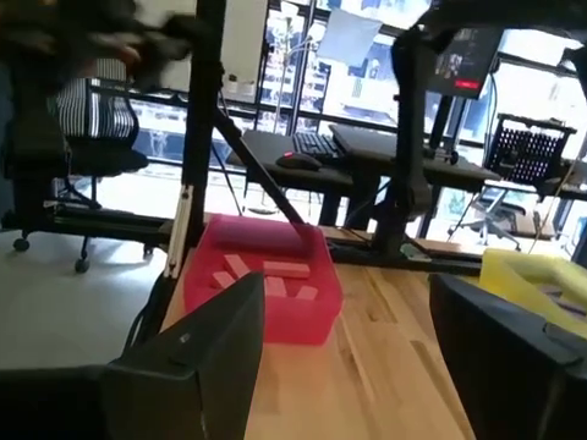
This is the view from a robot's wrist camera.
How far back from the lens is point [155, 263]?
232 cm
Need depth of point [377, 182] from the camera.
115 cm
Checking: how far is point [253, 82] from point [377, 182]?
222 cm
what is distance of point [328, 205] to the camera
121 cm
